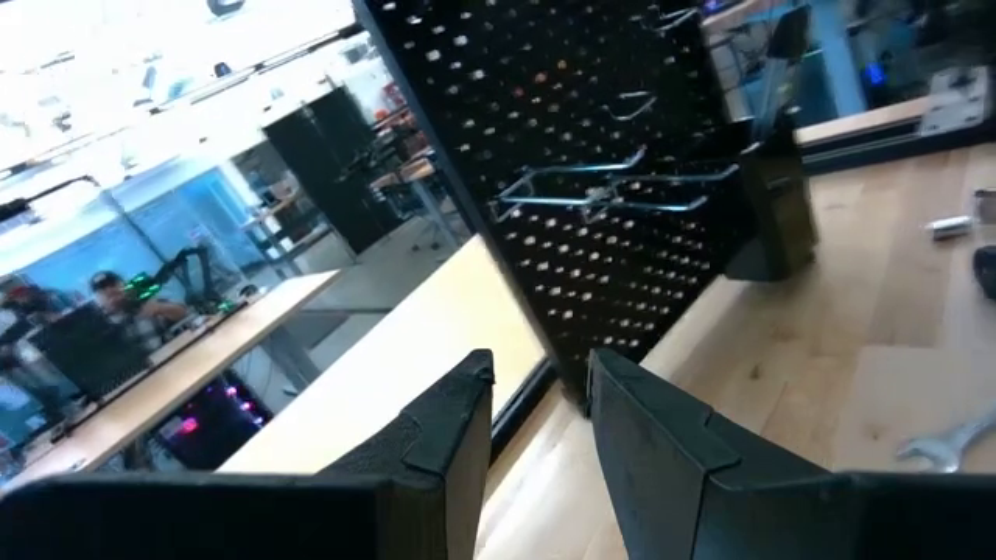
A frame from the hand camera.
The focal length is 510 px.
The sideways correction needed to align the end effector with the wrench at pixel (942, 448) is 252mm right.
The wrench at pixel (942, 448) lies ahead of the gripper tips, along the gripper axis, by 150mm.
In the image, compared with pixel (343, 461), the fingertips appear higher.
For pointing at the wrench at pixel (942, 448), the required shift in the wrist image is down.
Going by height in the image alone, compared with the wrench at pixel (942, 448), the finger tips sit higher.
